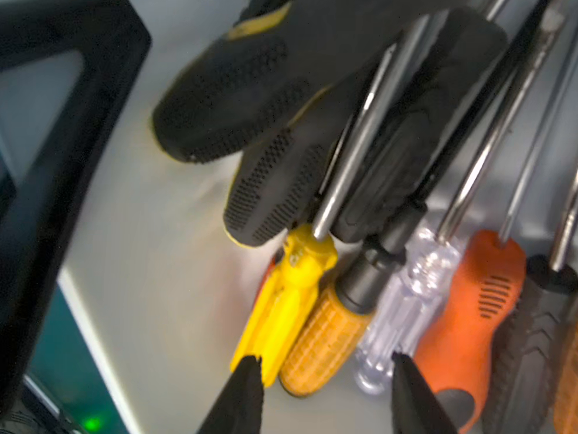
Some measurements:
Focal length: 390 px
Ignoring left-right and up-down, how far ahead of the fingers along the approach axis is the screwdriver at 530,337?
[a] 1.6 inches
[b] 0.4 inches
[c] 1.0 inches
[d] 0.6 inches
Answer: [c] 1.0 inches
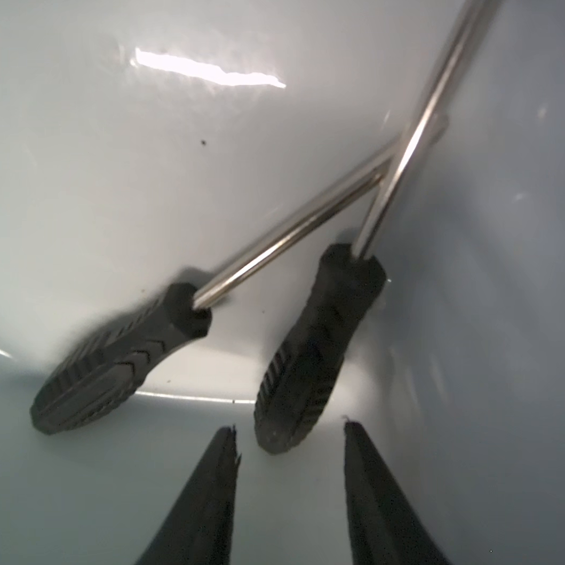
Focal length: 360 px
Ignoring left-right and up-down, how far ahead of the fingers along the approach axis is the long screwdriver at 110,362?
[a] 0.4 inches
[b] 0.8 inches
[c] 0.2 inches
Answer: [b] 0.8 inches
